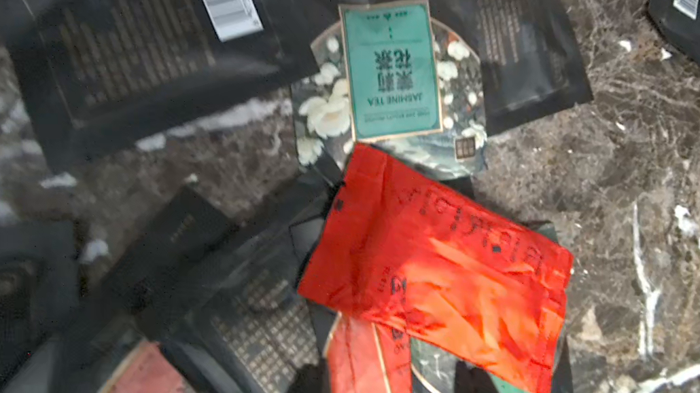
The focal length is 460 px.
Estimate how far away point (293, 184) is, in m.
0.167
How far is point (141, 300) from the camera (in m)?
0.142
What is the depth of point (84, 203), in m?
0.143
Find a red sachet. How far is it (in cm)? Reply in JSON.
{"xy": [418, 263], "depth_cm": 16.0}
